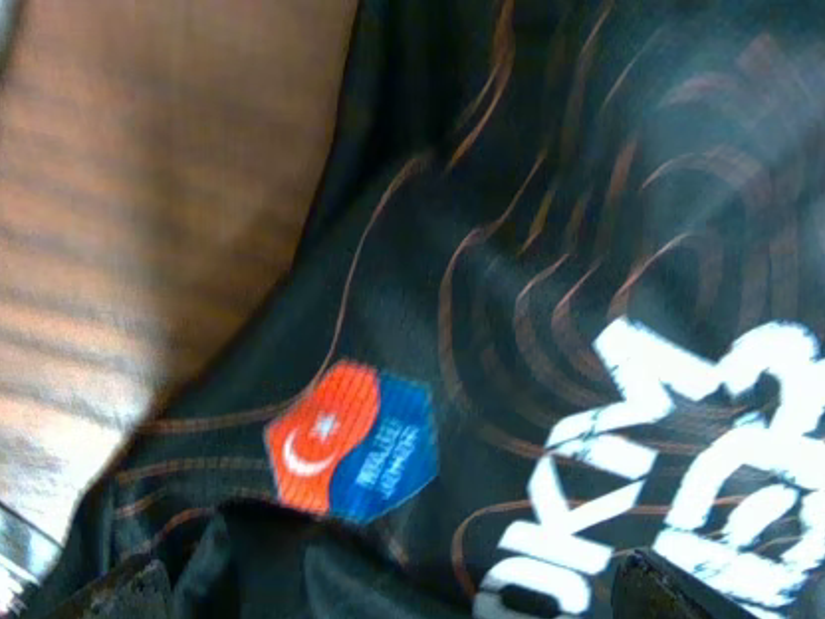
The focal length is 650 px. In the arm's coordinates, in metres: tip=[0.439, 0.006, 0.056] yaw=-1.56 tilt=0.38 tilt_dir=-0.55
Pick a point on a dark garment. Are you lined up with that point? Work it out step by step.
Dark garment: at (663, 235)
Where the gripper would land: (341, 472)
Gap right in the picture: about 0.081 m
Gap up in the picture: about 0.056 m
Picture right, in the arm's axes = (cos(yaw), sin(yaw)) = (cos(-1.56), sin(-1.56)) = (0.011, -1.000)
Picture up, in the arm's axes = (-sin(yaw), cos(yaw)) = (1.000, 0.011)
Move = gap right * picture right + gap up * picture up = 0.081 * (0.011, -1.000) + 0.056 * (1.000, 0.011) = (0.057, -0.080) m
Goal = tip + move = (0.439, 0.006) + (0.057, -0.080) = (0.496, -0.074) m
Distance to move = sqrt(0.057^2 + (-0.080)^2) = 0.098 m
Lined up (within 0.02 m)? 0.098 >= 0.02, so no
